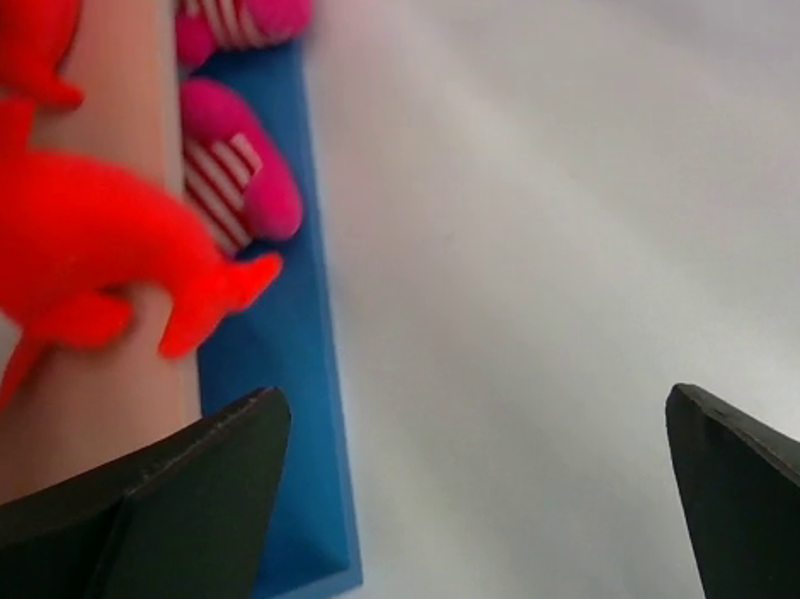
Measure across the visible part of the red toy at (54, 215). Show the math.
Real span ≈ 12.5 cm
Edges: (15, 98), (98, 345)
Span in the image = √((98 - 15)² + (345 - 98)²) = 261 px
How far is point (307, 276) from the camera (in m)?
0.451
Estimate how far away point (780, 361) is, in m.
0.348
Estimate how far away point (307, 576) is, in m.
0.396
